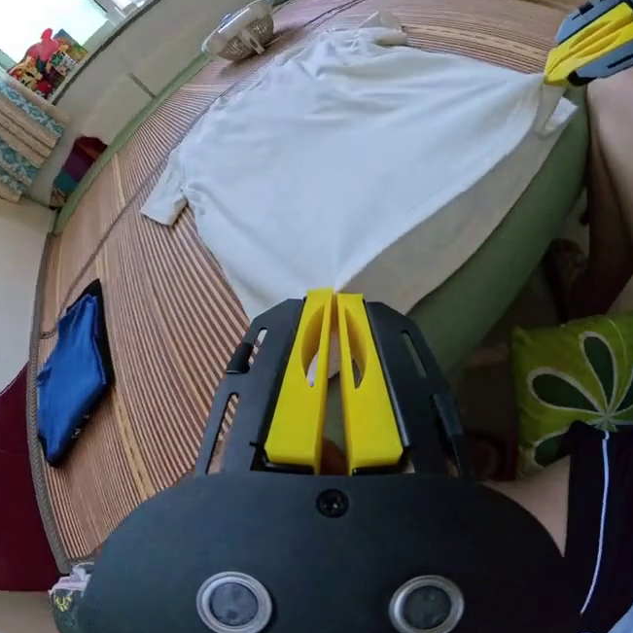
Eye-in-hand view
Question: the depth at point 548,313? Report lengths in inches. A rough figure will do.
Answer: 27 in

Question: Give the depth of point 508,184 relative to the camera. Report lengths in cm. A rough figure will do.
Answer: 27 cm

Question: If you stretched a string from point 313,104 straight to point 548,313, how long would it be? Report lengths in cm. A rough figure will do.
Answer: 91 cm

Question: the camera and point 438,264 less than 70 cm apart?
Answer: Yes

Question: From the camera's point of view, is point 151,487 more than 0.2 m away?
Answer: Yes

